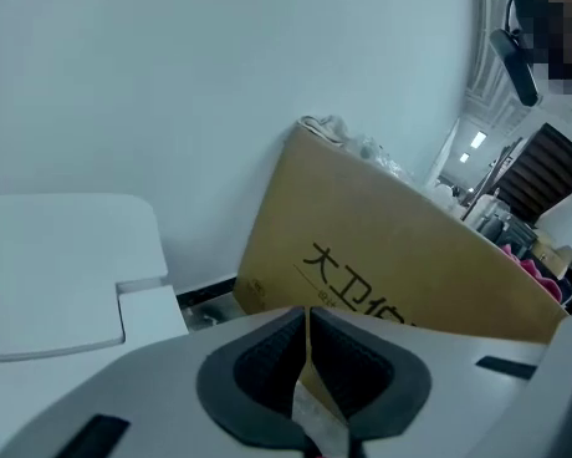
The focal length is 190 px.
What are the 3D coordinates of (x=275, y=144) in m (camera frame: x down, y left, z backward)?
(-0.211, 0.030, -0.446)

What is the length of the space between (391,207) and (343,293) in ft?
0.66

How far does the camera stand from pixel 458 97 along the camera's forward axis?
4.839ft

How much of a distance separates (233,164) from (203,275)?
1.235ft

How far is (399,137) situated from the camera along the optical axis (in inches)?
36.60

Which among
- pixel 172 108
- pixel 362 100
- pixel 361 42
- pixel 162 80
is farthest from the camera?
pixel 362 100

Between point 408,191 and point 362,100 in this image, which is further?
point 362,100

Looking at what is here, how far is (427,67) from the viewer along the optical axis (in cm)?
63.0

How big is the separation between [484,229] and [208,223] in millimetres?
4556

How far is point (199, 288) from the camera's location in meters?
0.62

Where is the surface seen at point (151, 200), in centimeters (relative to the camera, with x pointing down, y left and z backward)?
(-5.2, 27.5, -34.2)

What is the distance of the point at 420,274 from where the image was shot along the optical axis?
0.27 m

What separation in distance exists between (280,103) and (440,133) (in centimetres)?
265.8

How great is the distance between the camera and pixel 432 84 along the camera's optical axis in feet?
2.56

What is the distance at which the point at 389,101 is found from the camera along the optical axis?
0.63 m

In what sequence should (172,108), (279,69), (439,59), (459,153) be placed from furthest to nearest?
(459,153), (439,59), (279,69), (172,108)

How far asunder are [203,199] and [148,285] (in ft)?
0.99

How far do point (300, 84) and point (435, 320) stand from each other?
22.26 inches

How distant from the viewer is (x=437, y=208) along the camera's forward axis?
0.795 ft

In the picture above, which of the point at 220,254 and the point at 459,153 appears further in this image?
the point at 459,153

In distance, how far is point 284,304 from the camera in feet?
1.69

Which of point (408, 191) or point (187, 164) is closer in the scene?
point (408, 191)

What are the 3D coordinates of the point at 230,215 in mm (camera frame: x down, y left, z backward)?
(-35, 152, -509)
